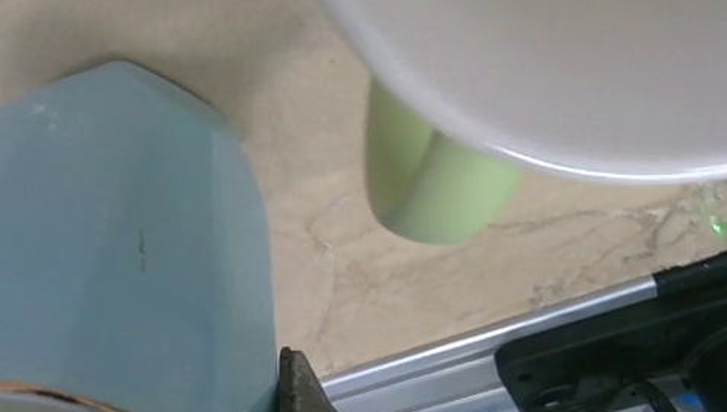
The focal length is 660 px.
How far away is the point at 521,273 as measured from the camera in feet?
0.812

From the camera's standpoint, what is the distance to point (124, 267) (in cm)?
10.9

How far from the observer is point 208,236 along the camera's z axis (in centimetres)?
13.0

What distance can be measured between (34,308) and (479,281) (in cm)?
18.0

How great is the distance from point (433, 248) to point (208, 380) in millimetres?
139

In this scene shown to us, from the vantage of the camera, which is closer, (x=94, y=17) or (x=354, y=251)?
(x=94, y=17)

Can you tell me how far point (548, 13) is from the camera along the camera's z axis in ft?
0.238

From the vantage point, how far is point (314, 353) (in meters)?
0.272

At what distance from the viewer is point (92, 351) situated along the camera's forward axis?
0.307 feet

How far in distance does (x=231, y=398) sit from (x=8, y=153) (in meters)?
0.068

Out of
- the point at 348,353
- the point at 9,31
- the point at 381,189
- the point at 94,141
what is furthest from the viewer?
the point at 348,353

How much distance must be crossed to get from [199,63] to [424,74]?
4.90 inches

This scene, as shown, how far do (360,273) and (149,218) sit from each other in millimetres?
124

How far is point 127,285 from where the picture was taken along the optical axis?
0.350 feet

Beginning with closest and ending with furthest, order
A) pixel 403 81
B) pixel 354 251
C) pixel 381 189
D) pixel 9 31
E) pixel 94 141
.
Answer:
1. pixel 403 81
2. pixel 381 189
3. pixel 94 141
4. pixel 9 31
5. pixel 354 251

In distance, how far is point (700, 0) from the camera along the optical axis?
0.262 ft

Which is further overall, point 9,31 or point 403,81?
point 9,31

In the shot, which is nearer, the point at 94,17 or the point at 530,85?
the point at 530,85

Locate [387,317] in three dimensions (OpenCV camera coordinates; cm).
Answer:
(0.9, 4.4, 25.9)

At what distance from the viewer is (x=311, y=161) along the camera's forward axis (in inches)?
7.75

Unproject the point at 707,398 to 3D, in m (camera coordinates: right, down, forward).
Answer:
(0.132, 0.075, 0.263)

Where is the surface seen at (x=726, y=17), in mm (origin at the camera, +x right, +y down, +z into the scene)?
(39, -20, 78)
